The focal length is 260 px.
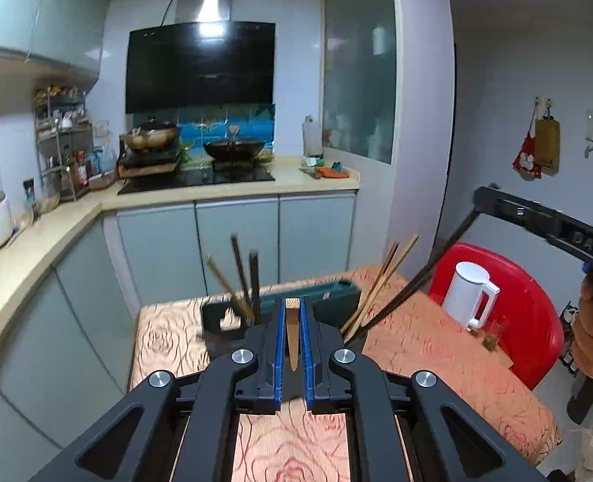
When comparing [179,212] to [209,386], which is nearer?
[209,386]

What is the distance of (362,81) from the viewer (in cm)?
106.0

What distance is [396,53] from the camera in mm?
775

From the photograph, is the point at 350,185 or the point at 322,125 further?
the point at 322,125

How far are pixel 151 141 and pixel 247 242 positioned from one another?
66.9 cm

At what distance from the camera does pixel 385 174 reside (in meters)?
1.02

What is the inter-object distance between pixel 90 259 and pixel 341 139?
1.35 meters

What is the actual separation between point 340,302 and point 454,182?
232.3cm

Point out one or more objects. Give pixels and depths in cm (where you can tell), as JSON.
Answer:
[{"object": "red chair", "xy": [532, 299]}, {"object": "rose-patterned cloth", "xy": [438, 351], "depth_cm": 43.2}, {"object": "white kettle", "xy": [470, 295], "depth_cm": 71.8}, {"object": "light wooden chopstick", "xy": [292, 338], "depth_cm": 12.0}, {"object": "dark utensil holder", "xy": [219, 334]}, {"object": "kitchen counter", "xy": [12, 257]}]

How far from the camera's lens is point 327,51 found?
1330 millimetres

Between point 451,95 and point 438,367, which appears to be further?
point 451,95

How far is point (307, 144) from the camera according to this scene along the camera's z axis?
1569 mm

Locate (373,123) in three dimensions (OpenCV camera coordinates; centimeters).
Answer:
(34.3, -52.0, 105.2)

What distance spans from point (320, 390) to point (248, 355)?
0.084ft

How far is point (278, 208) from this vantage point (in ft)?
3.81

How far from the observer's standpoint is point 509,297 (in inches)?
27.50

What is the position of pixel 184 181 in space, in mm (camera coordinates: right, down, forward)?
(-525, -280, 1136)

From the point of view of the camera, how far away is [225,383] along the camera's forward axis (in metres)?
0.06
